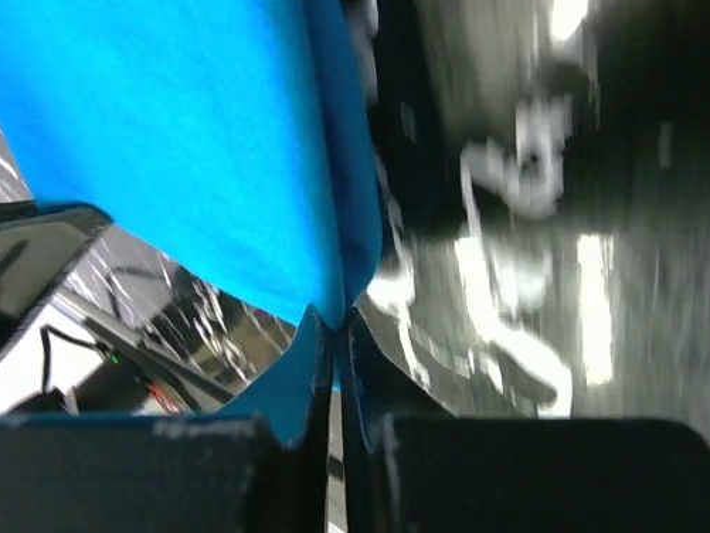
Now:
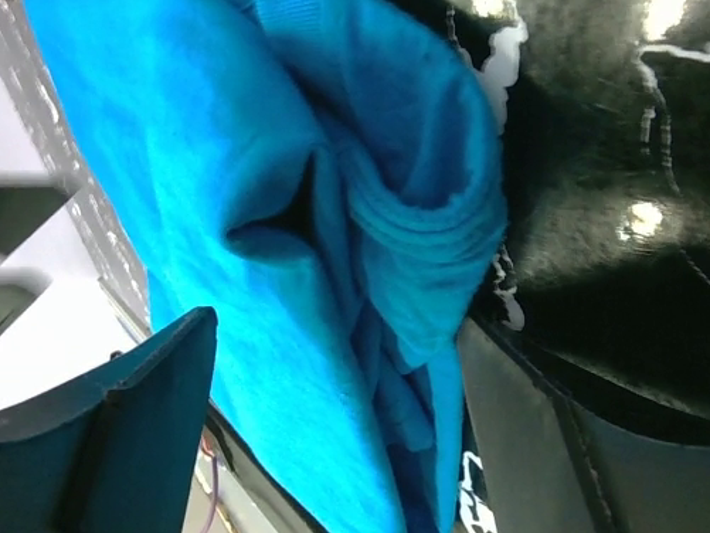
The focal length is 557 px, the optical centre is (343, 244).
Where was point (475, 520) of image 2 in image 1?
[496, 299]
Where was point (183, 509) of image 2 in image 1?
on the gripper
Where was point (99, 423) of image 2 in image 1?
on the gripper
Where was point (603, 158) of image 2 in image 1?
moved
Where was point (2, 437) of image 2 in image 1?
on the gripper
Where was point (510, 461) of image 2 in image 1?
on the gripper
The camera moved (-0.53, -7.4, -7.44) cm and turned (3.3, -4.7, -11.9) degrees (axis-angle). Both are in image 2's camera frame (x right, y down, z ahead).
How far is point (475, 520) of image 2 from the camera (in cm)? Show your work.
Match in image 1: (496, 299)
Lens distortion: small
With the camera's turn undone = (496, 299) rotated by (-3.3, 4.7, 11.9) degrees = (529, 370)
Shift in y = 370 - 520 = -150 px
Pixels from centre = 370 - 244 = 126 px
Depth = (focal length × move down - pixels from centre × move ahead) / shift = (557 × (-7.4) - 126 × (-7.44)) / (-150) = (-4121.8 - (-937.44)) / (-150) = -3184.36 / (-150) = 21.2 cm
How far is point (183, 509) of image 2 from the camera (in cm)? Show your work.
Match in image 1: it moves with the camera, so can't triangulate
Estimated depth ≈ 11.4 cm
